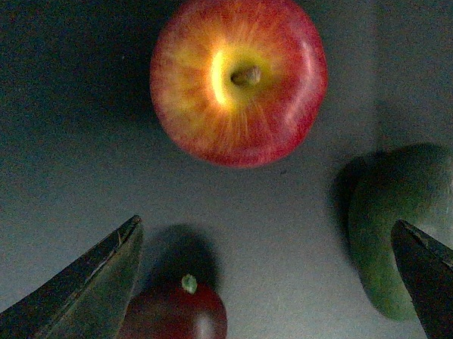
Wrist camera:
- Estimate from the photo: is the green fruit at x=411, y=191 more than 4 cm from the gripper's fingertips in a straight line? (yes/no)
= yes
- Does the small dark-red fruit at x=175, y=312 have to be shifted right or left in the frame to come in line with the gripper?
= right
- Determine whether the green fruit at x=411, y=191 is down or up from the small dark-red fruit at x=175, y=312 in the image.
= up
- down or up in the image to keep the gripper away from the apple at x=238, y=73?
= down
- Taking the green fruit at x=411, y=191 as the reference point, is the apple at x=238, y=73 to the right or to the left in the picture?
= left
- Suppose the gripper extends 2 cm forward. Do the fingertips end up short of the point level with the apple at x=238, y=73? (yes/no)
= yes
